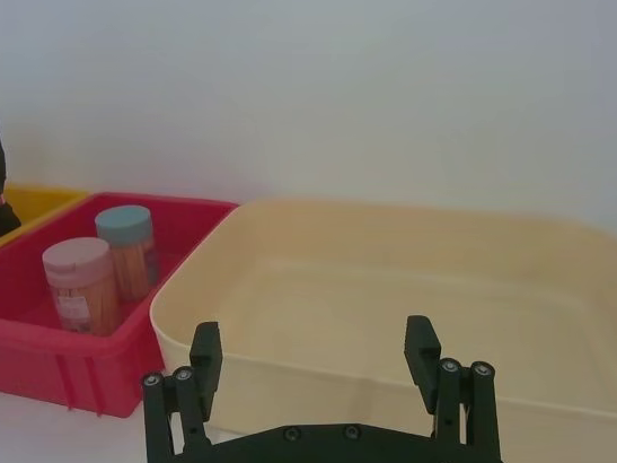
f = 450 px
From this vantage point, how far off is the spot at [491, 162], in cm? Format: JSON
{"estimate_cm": 43.5}
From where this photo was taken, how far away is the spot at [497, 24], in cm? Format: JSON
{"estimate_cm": 38.7}
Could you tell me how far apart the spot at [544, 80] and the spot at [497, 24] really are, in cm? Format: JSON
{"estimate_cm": 6.5}
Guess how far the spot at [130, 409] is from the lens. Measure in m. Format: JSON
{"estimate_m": 0.304}
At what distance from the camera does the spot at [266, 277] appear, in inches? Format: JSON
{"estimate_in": 18.6}
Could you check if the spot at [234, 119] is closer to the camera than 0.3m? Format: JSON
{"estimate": false}
